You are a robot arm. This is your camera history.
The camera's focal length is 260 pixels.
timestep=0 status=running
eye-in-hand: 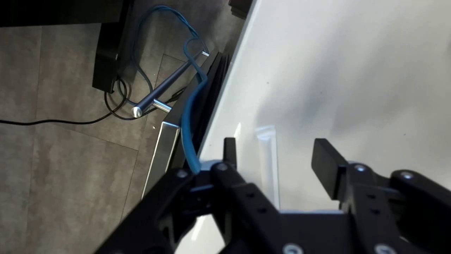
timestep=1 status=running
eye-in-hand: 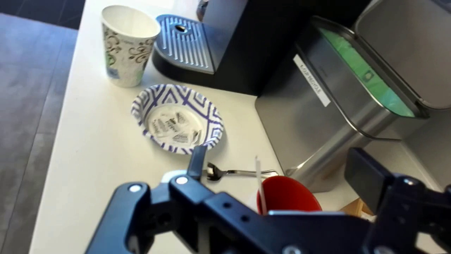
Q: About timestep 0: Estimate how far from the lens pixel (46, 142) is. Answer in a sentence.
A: The z-distance from the camera to pixel (46, 142) is 46.2 in.
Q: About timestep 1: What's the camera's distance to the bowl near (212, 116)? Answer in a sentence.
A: By my estimate, the bowl near (212, 116) is 18.2 in from the camera.
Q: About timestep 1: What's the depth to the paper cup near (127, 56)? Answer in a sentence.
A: In camera coordinates, the paper cup near (127, 56) has a depth of 16.0 in.
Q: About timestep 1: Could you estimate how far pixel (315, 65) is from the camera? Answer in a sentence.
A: The scene depth at pixel (315, 65) is 16.8 in.
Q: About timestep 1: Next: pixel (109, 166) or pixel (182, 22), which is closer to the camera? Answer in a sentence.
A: Looking at pixel (109, 166) and pixel (182, 22), what sits nearer the lens is pixel (109, 166).
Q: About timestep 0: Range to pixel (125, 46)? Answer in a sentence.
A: The distance between the lens and pixel (125, 46) is 38.8 in.
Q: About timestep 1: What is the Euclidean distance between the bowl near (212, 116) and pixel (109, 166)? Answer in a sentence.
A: A string stretched from the bowl near (212, 116) to pixel (109, 166) would measure 7.4 in.
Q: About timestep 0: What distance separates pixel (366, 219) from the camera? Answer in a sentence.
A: Pixel (366, 219) appears at a camera distance of 3.2 in.
